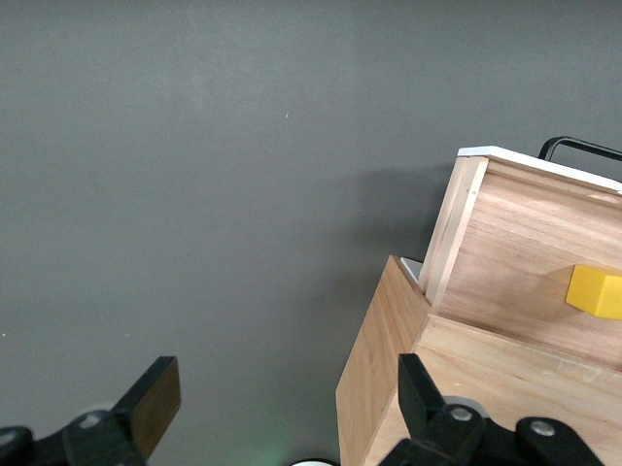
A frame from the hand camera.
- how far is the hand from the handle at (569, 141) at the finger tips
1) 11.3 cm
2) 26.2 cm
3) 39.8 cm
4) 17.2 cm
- 3
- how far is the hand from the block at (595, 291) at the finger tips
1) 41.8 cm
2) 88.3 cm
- 1
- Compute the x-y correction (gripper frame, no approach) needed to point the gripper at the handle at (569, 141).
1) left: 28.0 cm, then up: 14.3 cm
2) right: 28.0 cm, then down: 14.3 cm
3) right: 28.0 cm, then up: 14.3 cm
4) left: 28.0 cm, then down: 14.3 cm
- 3
